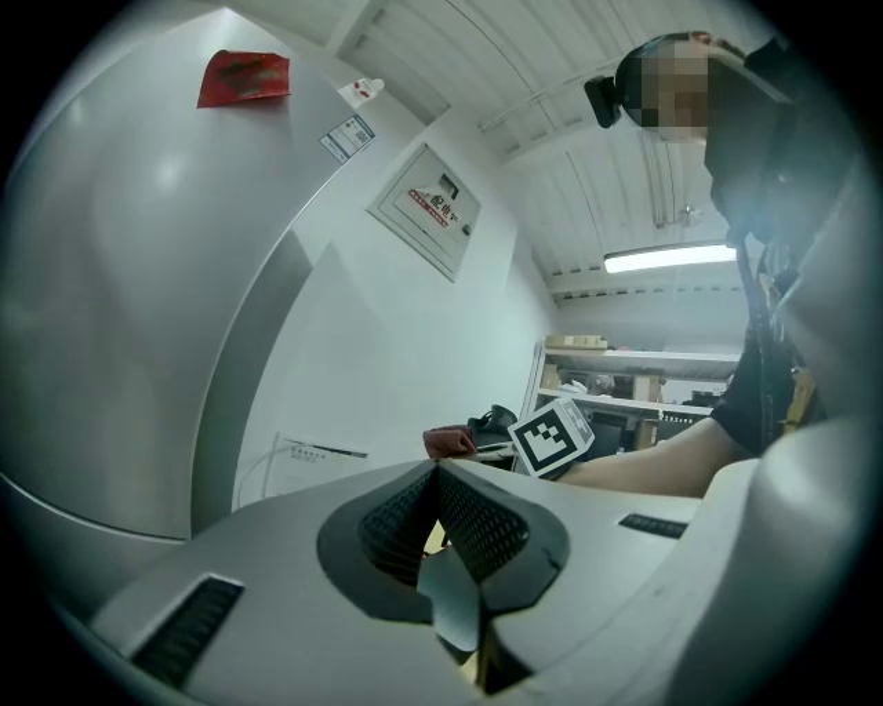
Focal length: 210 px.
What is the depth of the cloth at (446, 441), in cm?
31.9
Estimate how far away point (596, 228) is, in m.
1.499
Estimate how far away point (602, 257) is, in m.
1.763
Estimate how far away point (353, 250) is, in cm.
62.1
